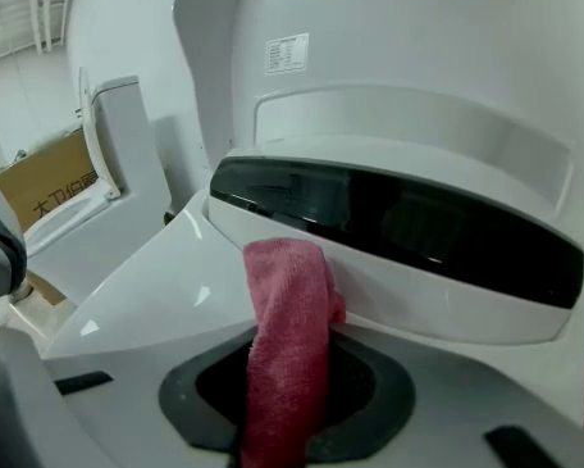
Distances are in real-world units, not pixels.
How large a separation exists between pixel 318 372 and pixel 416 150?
0.586ft

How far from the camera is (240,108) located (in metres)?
0.205

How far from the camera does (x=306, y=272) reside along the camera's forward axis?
91 mm

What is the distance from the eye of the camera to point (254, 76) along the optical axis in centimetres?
18.1

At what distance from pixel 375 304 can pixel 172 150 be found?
0.824 m

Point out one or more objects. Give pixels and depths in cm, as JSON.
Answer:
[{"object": "black strip", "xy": [414, 226], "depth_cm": 9.5}, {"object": "cloth", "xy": [288, 325], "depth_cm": 7.6}]

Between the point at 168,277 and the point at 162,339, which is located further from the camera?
the point at 168,277

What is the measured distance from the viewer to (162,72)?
1.455 feet

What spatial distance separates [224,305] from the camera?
0.131 m

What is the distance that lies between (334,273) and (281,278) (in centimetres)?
3.9

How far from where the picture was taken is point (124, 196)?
18.71 inches

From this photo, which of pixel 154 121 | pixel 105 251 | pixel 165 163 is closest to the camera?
pixel 105 251

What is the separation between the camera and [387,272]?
0.324 ft

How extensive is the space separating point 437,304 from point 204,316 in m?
0.149

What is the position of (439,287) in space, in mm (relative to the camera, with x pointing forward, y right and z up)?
(86, 77, -29)

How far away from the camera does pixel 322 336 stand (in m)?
0.077

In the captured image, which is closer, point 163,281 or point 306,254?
point 306,254

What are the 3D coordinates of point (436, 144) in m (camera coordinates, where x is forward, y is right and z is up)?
(0.147, 0.136, 0.082)
